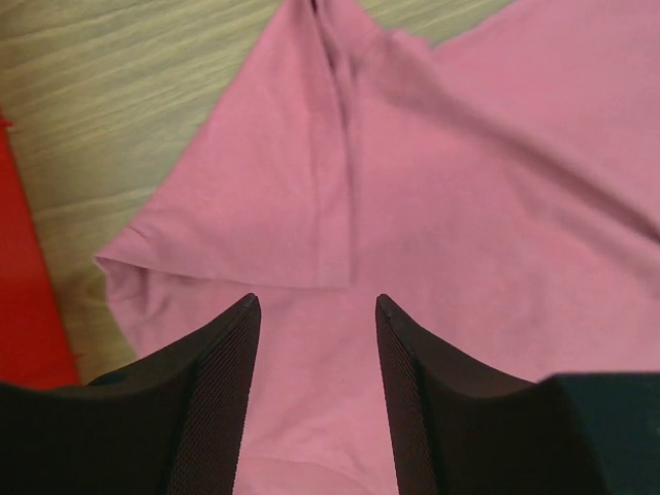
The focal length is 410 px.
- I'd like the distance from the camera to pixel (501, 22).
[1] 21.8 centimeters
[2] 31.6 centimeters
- 1
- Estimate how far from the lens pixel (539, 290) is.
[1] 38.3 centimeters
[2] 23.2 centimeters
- 2
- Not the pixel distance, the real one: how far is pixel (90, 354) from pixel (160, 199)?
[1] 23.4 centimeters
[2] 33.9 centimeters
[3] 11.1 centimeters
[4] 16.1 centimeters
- 3
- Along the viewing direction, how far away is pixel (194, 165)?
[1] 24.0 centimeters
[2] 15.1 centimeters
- 1
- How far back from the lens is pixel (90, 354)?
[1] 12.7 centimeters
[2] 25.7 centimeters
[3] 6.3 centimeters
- 2
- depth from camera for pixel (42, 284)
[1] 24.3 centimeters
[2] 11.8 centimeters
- 1
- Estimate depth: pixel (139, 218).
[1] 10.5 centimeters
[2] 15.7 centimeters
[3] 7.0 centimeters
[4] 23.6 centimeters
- 4
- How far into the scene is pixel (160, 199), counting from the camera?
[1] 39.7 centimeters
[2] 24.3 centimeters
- 2
